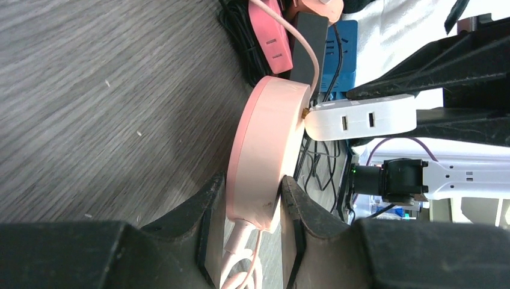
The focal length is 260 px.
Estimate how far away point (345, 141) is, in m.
0.558
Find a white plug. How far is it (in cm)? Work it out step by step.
Position in the image: (344, 118)
Opposite edges: (305, 122), (415, 113)
Apparent span = √((415 - 305)² + (122 - 113)²) = 110 px
Actual span ≈ 5.4 cm
Depth = focal length × actual span / apparent span = 260 × 5.4 / 110 = 12.8 cm
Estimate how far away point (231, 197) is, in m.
0.138
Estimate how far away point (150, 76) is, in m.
0.134
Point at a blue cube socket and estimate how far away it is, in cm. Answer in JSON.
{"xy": [346, 26], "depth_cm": 27.0}
